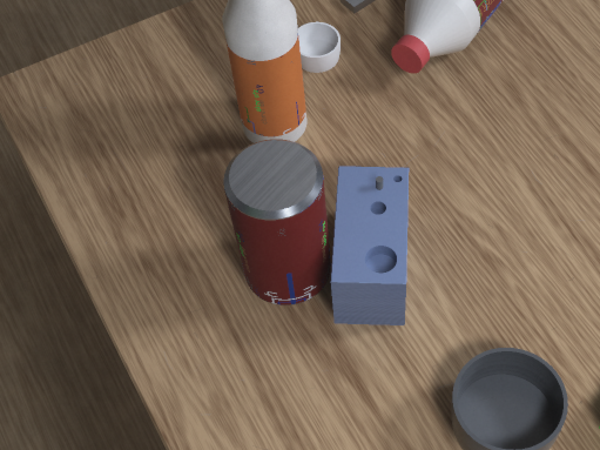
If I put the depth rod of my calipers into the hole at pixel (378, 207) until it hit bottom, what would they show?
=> About 0.3 inches
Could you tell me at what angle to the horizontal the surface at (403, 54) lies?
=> About 90°
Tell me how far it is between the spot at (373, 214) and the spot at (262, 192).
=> About 3.8 inches
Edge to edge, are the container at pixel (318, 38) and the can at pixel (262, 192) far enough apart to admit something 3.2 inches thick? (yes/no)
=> Yes
